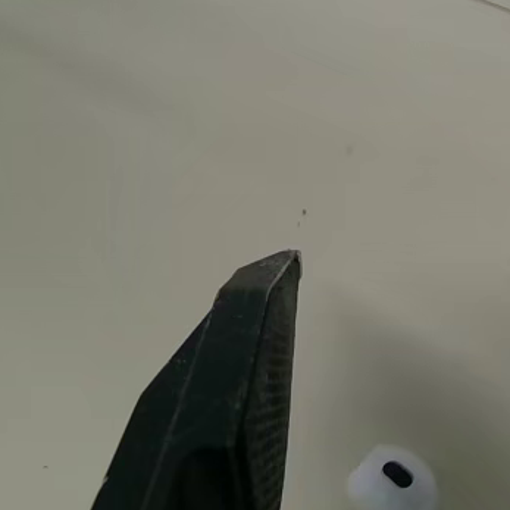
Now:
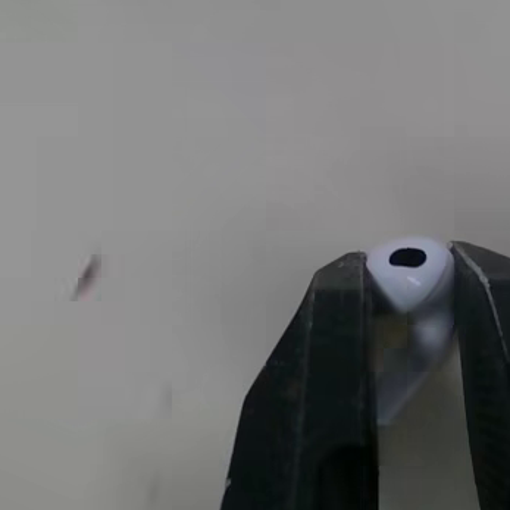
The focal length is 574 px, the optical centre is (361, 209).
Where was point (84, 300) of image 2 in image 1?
out of view
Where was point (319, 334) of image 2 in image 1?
on the gripper
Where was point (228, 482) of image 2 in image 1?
on the gripper
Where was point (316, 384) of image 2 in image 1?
on the gripper
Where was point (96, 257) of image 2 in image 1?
out of view
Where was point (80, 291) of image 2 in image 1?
out of view
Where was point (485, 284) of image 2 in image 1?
on the gripper
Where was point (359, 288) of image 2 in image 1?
on the gripper
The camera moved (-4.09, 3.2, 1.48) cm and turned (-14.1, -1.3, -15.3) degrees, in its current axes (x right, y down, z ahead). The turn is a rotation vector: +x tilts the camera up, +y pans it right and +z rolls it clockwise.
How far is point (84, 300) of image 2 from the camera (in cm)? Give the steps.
Match in image 1: out of view, so can't triangulate
Estimated depth: about 10.9 cm
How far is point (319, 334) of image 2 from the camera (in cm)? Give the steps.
Match in image 1: it moves with the camera, so can't triangulate
Estimated depth: about 7.1 cm
